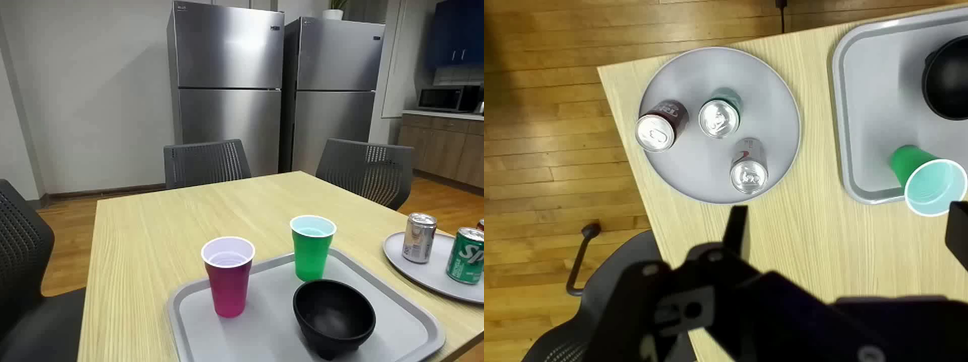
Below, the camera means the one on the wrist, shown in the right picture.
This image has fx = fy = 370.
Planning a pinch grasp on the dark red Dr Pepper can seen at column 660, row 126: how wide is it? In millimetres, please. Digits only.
52

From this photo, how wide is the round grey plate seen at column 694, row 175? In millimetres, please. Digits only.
262

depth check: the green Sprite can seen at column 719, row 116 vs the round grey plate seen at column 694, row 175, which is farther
round grey plate

